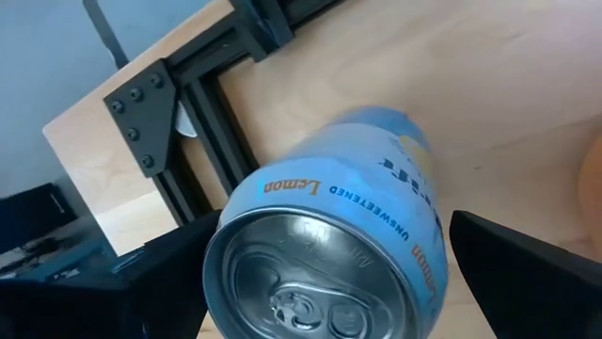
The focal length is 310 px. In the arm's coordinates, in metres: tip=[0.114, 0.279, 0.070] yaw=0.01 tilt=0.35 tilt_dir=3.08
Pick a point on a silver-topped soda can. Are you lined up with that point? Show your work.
Silver-topped soda can: at (324, 269)
Going straight down, the gripper lands at: (331, 225)
Error right in the image ≈ 0.008 m (as if seen from straight overhead; perspective puts the point's pixel left of the landing spot)
Error up in the image ≈ 0.009 m (as if seen from straight overhead; perspective puts the point's pixel below the landing spot)
Image right, in the arm's axes = (cos(yaw), sin(yaw)) = (cos(0.01), sin(0.01)) = (1.000, 0.010)
Image up, in the arm's axes = (-sin(yaw), cos(yaw)) = (-0.010, 1.000)
Move = error right × image right + error up × image up = 0.008 × (1.000, 0.010) + 0.009 × (-0.010, 1.000) = (0.008, 0.009) m
New position = tip + move = (0.114, 0.279) + (0.008, 0.009) = (0.122, 0.288) m
Length of the move = √(0.008² + 0.009²) = 0.012 m
Lined up (within 0.02 m)? 0.012 < 0.02, so yes
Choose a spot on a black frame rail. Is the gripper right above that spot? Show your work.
Black frame rail: at (254, 31)
Going straight down, the gripper lands at: (331, 225)
Error right in the image ≈ -0.058 m
Error up in the image ≈ 0.072 m
Image right, in the arm's axes = (cos(yaw), sin(yaw)) = (cos(0.01), sin(0.01)) = (1.000, 0.010)
Image up, in the arm's axes = (-sin(yaw), cos(yaw)) = (-0.010, 1.000)
Move = error right × image right + error up × image up = -0.058 × (1.000, 0.010) + 0.072 × (-0.010, 1.000) = (-0.059, 0.071) m
New position = tip + move = (0.114, 0.279) + (-0.059, 0.071) = (0.055, 0.350) m
Length of the move = √((-0.059)² + 0.071²) = 0.092 m
Lined up (within 0.02 m)? 0.092 ≥ 0.02, so no
